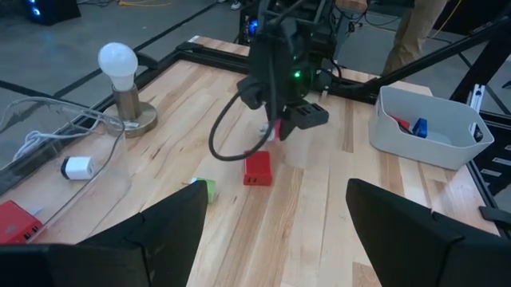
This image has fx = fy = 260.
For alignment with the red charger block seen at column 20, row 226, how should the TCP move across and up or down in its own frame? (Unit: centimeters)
It's 29.6 cm to the left and 14.0 cm down.
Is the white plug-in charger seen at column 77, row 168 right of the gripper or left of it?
The answer is left.
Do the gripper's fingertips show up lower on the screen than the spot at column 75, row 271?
No.
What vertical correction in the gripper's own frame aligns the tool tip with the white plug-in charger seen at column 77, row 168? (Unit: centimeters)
The gripper should go 10.4 cm down.
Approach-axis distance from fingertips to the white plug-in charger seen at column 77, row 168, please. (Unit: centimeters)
Roughly 24.5 cm ahead of the tips.
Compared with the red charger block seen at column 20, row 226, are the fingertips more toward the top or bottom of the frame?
The fingertips are closer to the top edge than the red charger block seen at column 20, row 226.
